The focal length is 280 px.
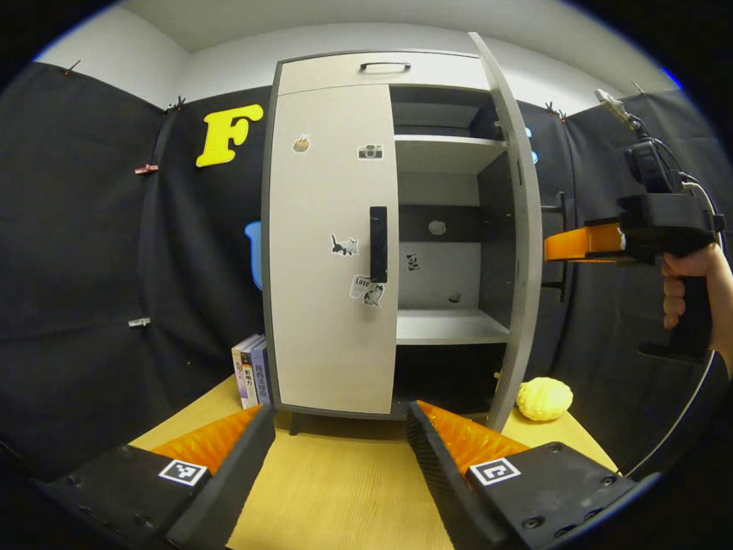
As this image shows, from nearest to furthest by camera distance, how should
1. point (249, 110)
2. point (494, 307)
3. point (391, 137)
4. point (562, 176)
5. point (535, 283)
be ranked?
point (535, 283), point (391, 137), point (494, 307), point (562, 176), point (249, 110)

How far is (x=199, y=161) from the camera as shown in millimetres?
899

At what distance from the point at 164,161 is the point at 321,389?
3.938ft

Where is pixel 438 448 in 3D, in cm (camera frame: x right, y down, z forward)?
(3.4, 8.4, 9.4)

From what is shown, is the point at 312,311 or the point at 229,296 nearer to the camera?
the point at 312,311

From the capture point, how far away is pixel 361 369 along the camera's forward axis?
542mm

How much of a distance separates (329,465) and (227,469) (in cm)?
58.9

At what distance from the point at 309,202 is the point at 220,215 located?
619 millimetres

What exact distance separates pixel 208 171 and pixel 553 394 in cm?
145.4

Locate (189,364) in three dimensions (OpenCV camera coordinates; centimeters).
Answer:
(-76.4, 44.5, 96.1)

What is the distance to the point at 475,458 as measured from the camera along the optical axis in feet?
0.270

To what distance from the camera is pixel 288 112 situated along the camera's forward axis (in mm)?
497

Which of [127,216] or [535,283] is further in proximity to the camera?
[127,216]

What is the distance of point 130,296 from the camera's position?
0.795 m

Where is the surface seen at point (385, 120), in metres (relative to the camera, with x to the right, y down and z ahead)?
(0.046, -0.356, 0.479)

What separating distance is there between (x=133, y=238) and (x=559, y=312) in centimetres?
168.4

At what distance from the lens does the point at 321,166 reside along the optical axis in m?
0.502

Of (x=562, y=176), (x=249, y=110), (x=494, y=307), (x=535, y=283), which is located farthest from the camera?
(x=249, y=110)

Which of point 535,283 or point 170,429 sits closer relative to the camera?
point 535,283

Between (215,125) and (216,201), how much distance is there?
412mm

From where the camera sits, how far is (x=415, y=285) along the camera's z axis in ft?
2.636

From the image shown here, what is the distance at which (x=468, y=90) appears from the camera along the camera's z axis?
18.32 inches

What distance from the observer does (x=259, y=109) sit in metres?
0.888
